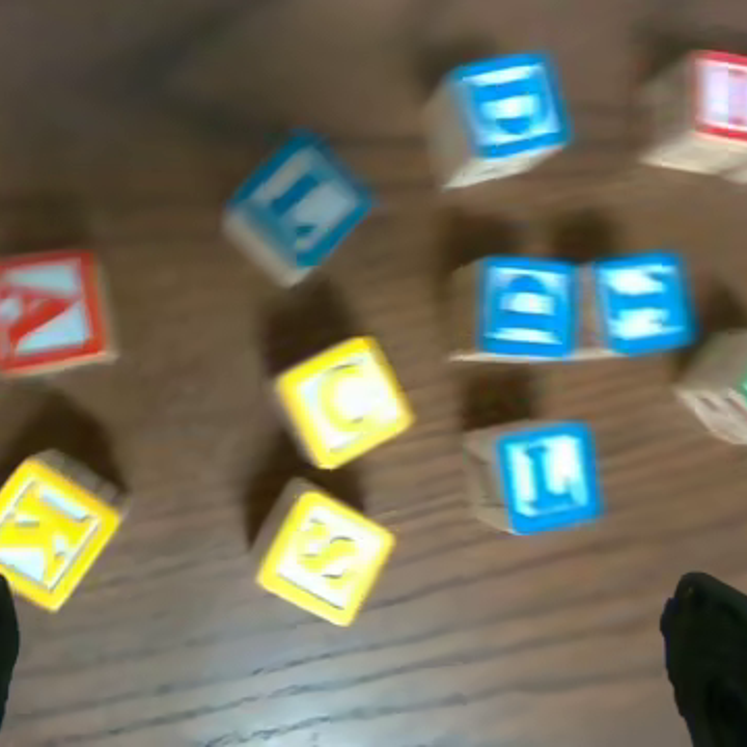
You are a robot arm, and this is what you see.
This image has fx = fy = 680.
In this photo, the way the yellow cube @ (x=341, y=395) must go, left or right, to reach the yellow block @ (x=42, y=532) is left.
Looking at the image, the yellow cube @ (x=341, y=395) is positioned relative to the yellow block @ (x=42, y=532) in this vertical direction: up.
